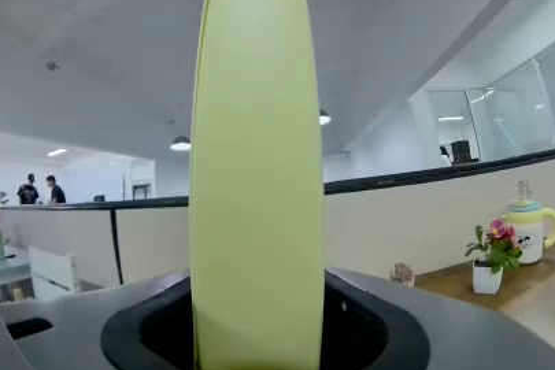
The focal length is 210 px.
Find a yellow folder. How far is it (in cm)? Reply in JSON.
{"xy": [256, 143], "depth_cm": 7.3}
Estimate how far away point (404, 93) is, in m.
2.601
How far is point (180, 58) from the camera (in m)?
3.246
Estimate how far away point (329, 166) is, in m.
6.234
